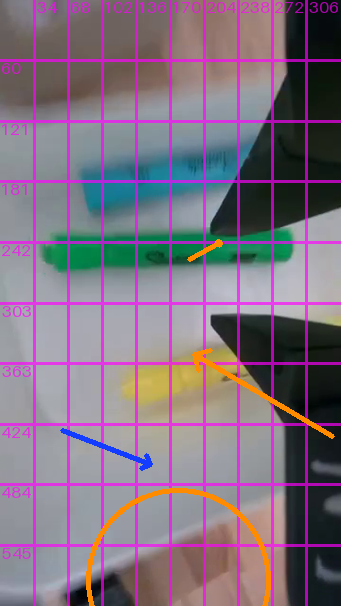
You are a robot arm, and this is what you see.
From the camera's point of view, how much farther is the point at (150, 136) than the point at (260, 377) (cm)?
7.9 cm
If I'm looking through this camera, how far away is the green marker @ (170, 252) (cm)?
14.4 cm
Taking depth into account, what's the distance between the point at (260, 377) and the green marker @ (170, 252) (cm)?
8.8 cm
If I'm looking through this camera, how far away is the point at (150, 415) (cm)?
15.4 cm
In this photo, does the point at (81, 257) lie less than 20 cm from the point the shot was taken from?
Yep
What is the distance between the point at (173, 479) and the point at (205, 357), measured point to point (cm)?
5.9 cm
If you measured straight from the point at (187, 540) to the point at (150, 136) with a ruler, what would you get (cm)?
21.9 cm
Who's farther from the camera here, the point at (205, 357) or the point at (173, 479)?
The point at (205, 357)
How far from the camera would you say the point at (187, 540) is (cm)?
17.3 cm
